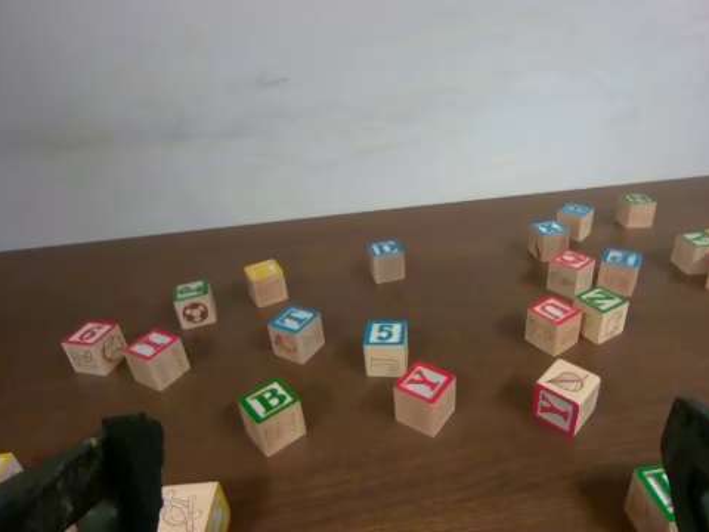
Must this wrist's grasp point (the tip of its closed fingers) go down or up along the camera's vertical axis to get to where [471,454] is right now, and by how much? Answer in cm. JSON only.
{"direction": "down", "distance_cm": 8.1}

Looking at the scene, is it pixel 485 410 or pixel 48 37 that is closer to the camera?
pixel 485 410

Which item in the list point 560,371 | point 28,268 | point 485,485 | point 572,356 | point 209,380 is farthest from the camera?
point 28,268

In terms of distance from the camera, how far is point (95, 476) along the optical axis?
7.8 cm

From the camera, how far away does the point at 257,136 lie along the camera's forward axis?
1.882ft

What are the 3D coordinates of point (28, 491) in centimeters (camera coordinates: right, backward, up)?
(-4.4, -6.9, -3.1)

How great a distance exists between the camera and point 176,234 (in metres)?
0.618

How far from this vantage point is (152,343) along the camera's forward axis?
1.217 feet

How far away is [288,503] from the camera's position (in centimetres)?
27.5

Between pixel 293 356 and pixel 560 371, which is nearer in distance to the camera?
pixel 560 371

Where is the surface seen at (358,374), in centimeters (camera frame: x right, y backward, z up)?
(0.4, -36.1, -8.1)

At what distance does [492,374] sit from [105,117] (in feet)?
1.623

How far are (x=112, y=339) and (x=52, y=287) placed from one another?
18.6 centimetres

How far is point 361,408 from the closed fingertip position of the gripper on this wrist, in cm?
24.5

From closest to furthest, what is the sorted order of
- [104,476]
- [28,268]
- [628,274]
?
[104,476], [628,274], [28,268]

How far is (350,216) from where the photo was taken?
61.9 centimetres

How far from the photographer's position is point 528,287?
43.8cm

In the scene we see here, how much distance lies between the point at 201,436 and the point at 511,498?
200 millimetres

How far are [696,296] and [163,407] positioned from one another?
1.471 feet

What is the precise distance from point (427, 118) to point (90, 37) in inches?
14.46

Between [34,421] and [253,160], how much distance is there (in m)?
0.346

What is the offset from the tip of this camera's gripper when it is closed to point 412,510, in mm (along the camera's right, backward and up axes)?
(25, -166, -101)

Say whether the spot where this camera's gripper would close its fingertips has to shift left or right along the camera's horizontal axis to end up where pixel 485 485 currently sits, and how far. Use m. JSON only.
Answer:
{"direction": "right", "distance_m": 0.067}

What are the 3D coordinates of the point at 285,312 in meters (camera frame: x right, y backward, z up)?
(-0.054, -0.390, -0.037)

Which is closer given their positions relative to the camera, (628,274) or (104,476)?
(104,476)

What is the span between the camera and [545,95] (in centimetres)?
56.6

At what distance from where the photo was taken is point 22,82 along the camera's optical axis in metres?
0.533
